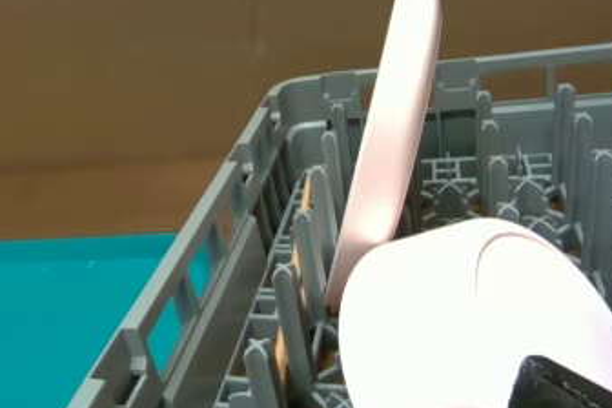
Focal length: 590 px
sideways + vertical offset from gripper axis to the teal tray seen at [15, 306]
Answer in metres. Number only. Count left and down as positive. 0.169, 0.220
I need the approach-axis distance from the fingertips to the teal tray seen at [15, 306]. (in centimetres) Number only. 30.6
